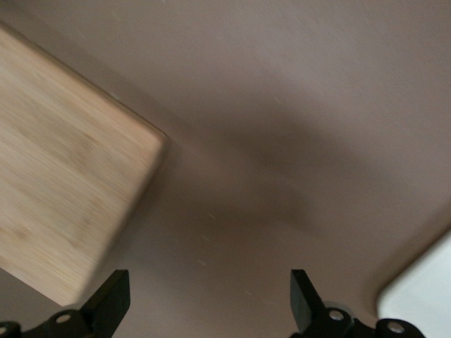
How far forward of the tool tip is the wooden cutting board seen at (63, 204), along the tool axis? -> 10.0 cm.
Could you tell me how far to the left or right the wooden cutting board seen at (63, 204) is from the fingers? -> 14.8 cm to the left.
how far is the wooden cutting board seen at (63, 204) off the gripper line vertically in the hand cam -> 2.2 cm up.
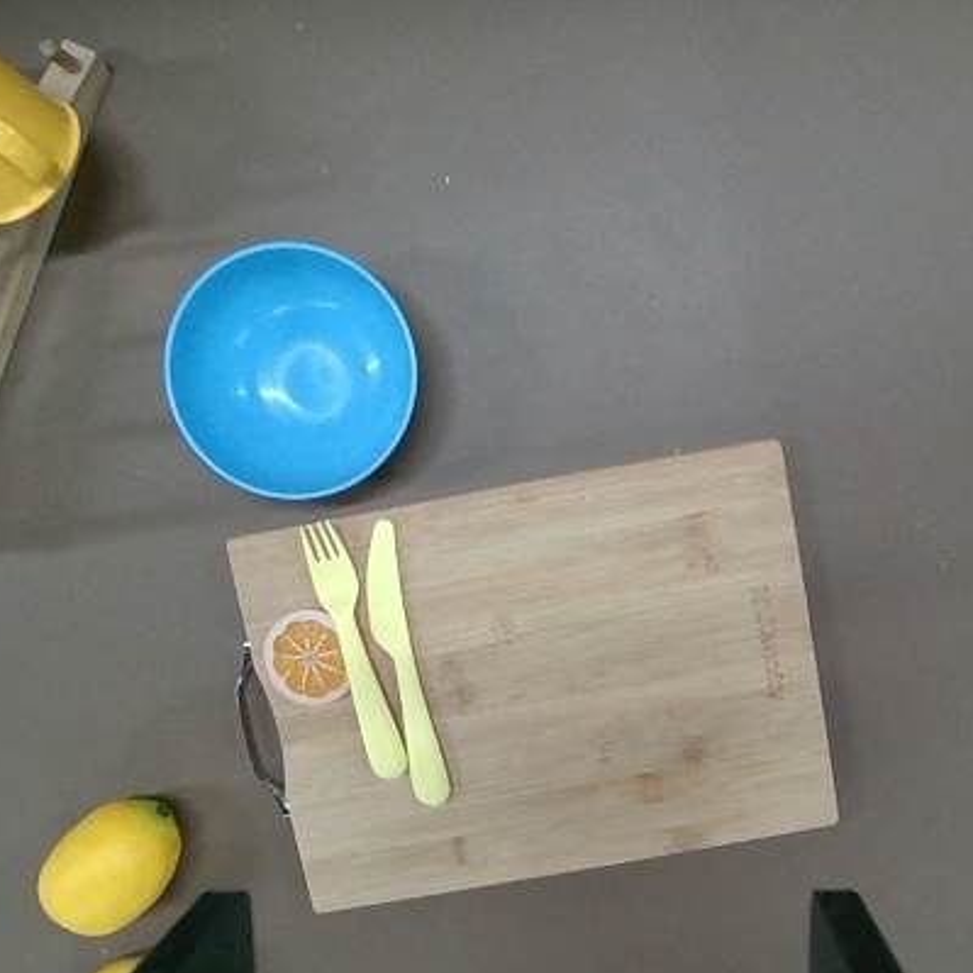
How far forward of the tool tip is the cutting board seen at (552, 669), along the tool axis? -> 39.5 cm.
